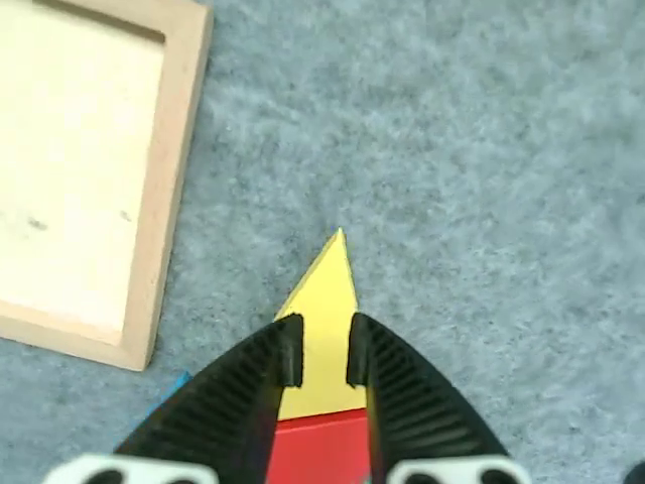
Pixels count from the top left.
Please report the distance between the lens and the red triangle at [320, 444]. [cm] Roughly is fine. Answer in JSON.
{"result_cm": 17}
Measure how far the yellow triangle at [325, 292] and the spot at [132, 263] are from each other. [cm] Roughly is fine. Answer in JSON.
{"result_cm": 6}
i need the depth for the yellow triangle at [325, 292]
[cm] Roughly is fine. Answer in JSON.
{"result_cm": 15}
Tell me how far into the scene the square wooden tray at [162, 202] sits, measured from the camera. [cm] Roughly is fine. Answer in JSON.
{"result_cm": 14}
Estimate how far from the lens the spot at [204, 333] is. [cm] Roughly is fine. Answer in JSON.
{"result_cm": 17}
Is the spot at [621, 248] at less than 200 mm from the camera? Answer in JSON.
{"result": true}
